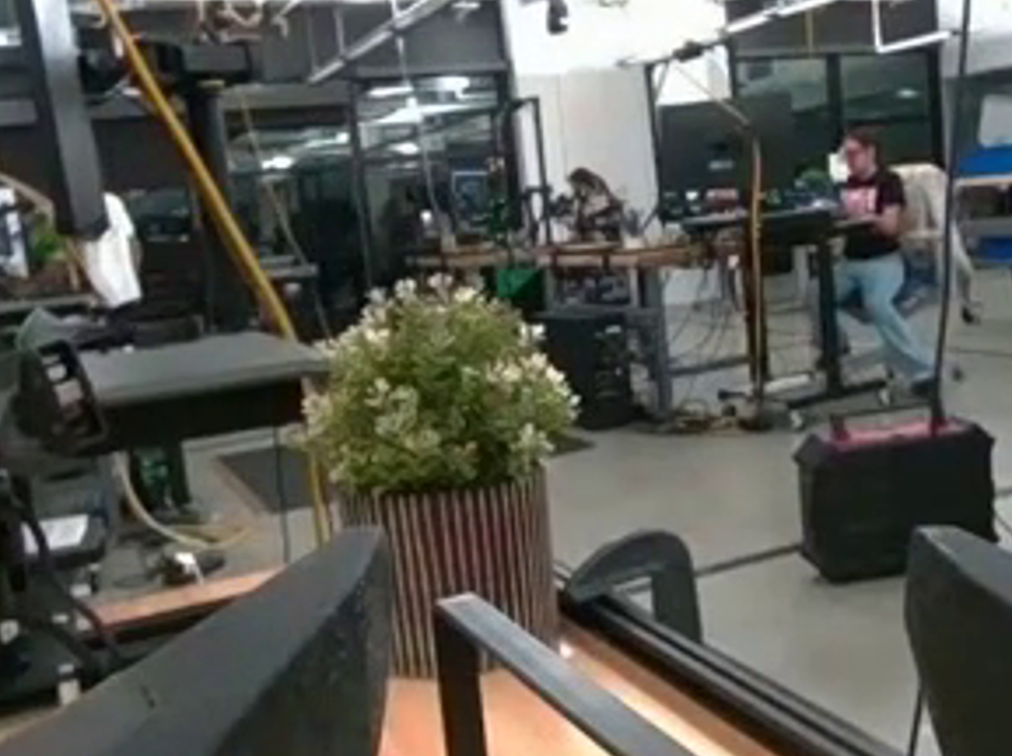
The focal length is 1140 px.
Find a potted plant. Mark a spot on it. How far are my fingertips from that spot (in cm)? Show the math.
Where the fingertips would meet: pixel (669, 569), depth ≈ 10.9 cm
Potted plant: pixel (439, 414), depth ≈ 65.7 cm
Ahead = object depth - fingertip depth = 65.7 - 10.9 = 54.8 cm
Right of the fingertips ≈ -8.0 cm
Down from the fingertips ≈ 0.4 cm
Total distance = √(ahead² + right² + down²) = √(54.8² + (-8.0)² + 0.4²) = 55.4 cm
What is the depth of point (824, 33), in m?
5.501
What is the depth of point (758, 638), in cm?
277.8
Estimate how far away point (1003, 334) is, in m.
6.046
